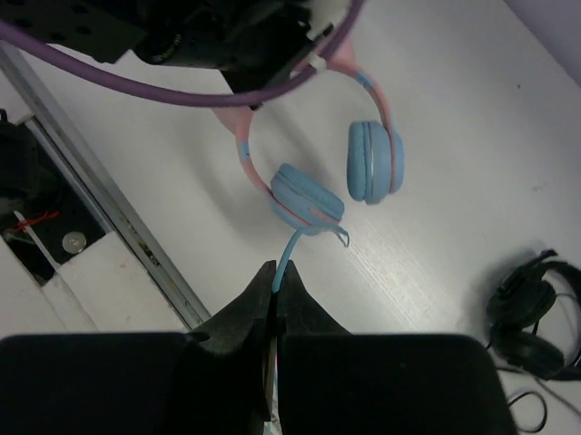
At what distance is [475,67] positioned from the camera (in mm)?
582

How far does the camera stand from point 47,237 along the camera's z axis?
47.4 cm

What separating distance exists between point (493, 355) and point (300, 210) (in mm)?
372

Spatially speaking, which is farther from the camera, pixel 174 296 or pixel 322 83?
pixel 322 83

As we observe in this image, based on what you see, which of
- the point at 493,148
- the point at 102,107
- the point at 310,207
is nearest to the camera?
the point at 310,207

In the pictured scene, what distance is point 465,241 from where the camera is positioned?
53.1 centimetres

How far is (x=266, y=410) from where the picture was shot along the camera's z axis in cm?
6.2

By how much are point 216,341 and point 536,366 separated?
0.523 meters

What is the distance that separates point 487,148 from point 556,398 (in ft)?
1.240

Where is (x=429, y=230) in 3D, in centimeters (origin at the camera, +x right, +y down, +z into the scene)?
(20.3, 1.6, 52.9)

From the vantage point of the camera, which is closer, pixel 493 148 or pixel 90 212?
pixel 90 212

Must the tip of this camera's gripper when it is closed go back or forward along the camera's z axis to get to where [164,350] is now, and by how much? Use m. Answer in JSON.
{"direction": "back", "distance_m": 0.117}

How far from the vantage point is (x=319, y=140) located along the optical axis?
0.535 m

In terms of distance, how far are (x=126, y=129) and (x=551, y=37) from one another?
27.44 inches

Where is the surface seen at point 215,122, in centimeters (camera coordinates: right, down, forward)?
(-11.2, -14.2, 52.4)

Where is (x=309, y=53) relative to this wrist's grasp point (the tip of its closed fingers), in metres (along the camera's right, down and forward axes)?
(0.018, -0.150, 0.131)

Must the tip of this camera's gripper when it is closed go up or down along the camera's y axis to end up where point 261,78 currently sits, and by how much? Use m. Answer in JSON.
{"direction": "up", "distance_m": 0.138}

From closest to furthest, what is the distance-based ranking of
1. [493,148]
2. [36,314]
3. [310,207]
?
[310,207], [36,314], [493,148]

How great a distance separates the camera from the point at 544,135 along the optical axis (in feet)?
1.883

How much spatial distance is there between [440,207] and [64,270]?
534mm

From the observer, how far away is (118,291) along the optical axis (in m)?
0.472

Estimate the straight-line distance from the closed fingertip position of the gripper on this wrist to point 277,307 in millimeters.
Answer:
56

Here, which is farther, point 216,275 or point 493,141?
point 493,141

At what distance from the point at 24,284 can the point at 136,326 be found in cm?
15.6

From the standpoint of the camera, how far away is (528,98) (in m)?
0.582

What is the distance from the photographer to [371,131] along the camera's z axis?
35.8 cm

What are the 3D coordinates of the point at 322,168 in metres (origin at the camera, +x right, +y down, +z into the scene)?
(0.045, -0.076, 0.528)
